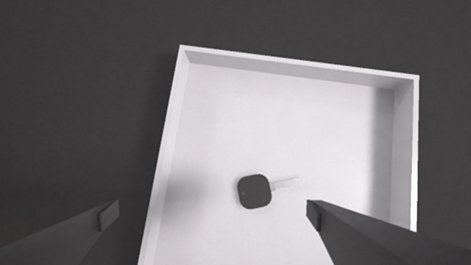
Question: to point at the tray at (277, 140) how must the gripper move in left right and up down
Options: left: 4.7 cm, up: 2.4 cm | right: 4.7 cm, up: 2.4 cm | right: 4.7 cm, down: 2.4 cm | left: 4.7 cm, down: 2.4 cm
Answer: right: 4.7 cm, up: 2.4 cm

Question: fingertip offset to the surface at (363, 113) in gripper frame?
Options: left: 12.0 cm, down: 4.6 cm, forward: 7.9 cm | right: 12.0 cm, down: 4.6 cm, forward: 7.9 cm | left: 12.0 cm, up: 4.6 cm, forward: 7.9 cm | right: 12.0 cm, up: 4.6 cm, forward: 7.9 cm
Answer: right: 12.0 cm, up: 4.6 cm, forward: 7.9 cm

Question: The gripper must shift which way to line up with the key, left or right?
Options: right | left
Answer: right

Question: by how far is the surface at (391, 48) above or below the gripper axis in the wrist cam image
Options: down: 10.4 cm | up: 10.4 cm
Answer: up: 10.4 cm

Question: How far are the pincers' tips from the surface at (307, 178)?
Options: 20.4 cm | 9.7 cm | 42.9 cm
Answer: 9.7 cm

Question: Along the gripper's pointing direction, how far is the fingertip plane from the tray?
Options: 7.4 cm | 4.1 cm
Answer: 7.4 cm

